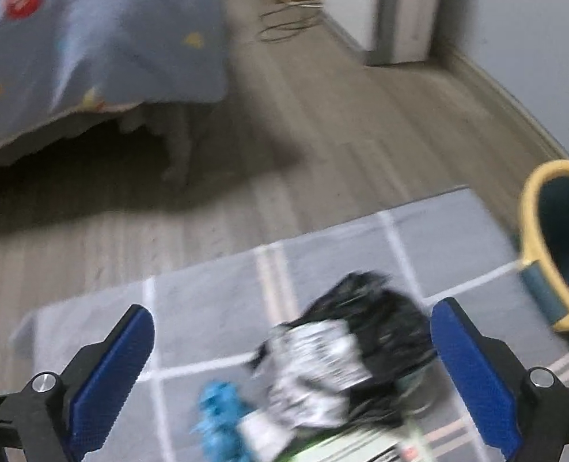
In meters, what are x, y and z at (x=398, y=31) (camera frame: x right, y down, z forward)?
(0.332, -0.580, 0.879)

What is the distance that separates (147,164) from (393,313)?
66.7 cm

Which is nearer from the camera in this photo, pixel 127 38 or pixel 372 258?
pixel 372 258

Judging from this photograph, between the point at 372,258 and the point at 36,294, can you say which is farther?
the point at 36,294

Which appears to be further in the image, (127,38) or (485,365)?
(127,38)

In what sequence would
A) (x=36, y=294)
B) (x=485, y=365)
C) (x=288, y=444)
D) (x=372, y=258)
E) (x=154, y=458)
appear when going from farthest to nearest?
(x=36, y=294), (x=372, y=258), (x=154, y=458), (x=288, y=444), (x=485, y=365)

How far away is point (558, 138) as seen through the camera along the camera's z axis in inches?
25.11

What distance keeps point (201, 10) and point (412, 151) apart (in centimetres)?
52.8

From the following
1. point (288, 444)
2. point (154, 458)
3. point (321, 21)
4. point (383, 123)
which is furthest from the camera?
point (321, 21)

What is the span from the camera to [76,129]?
60.1 centimetres

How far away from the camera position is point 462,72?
2.938 ft

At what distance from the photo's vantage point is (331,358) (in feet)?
0.747

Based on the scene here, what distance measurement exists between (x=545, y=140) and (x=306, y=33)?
861mm

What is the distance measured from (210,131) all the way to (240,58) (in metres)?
0.369

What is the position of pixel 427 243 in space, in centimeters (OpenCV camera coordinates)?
(14.5, 1.4, 33.9)

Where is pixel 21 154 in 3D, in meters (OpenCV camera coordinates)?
(-0.572, -0.155, 0.600)

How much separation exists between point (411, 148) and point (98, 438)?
79.5 cm

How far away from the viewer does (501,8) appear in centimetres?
65.0

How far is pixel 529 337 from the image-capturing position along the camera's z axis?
0.269m

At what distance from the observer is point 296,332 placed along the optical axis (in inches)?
9.91

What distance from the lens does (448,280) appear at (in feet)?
1.031

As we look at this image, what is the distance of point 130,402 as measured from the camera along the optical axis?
0.264 m

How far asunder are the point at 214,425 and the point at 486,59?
1.036 m
